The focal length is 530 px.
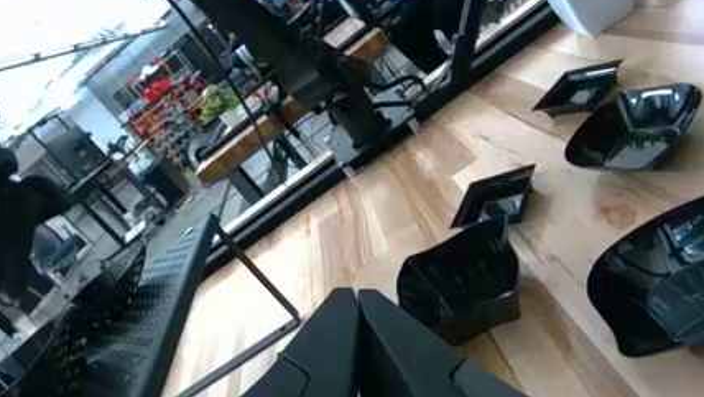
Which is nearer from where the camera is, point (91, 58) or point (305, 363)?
point (305, 363)

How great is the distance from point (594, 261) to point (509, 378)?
94 mm

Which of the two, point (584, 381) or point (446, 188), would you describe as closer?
point (584, 381)

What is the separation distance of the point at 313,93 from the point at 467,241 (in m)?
0.403

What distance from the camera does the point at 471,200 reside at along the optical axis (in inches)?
19.35

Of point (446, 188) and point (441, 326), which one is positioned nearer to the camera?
point (441, 326)

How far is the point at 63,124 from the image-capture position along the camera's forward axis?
3.940 meters

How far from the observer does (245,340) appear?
0.608 metres

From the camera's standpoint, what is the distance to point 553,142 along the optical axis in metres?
0.522

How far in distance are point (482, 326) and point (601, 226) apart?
104 millimetres

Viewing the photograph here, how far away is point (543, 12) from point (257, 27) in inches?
17.17

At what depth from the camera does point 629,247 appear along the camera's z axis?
1.004 ft

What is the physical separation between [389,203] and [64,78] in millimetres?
4077

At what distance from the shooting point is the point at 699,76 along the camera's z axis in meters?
0.457

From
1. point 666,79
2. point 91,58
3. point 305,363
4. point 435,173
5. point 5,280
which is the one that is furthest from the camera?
point 91,58

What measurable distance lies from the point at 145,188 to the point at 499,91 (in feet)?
11.235

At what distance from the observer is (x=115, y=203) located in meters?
3.715

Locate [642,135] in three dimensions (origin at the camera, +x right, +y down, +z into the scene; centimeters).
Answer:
(21.8, -4.7, 41.8)

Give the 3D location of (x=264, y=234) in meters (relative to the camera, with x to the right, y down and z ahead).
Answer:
(-0.154, 0.063, 0.919)

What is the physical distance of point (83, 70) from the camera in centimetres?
398.9

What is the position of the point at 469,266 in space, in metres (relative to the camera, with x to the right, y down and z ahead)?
(0.083, 0.048, 0.385)

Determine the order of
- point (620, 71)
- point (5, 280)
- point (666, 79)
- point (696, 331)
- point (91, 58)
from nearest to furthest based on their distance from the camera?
point (696, 331) → point (5, 280) → point (666, 79) → point (620, 71) → point (91, 58)

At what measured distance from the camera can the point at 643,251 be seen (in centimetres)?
30.1
